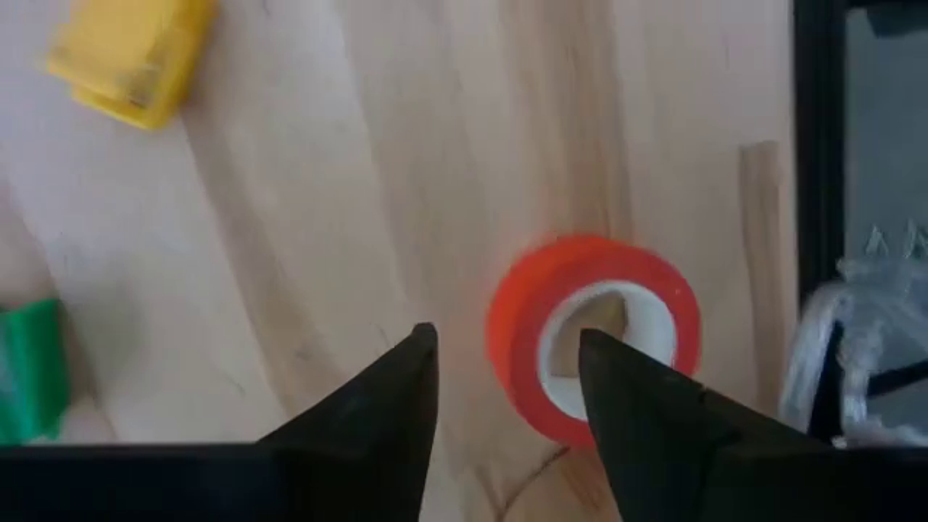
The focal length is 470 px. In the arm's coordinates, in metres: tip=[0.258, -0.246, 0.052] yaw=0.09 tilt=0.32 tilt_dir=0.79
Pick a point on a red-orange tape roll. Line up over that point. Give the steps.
Red-orange tape roll: at (527, 322)
Where the gripper would land: (484, 322)
Offset right in the image ≈ 0.007 m
Offset up in the image ≈ 0.002 m
Image right, in the arm's axes = (cos(yaw), sin(yaw)) = (cos(0.09), sin(0.09)) = (0.996, 0.090)
Image up, in the arm's axes = (-sin(yaw), cos(yaw)) = (-0.090, 0.996)
Move = offset right × image right + offset up × image up = 0.007 × (0.996, 0.090) + 0.002 × (-0.090, 0.996) = (0.007, 0.003) m
New position = tip + move = (0.258, -0.246) + (0.007, 0.003) = (0.265, -0.243) m
Length of the move = √(0.007² + 0.003²) = 0.008 m
Already lined up (within 0.02 m)? 0.008 < 0.02, so yes
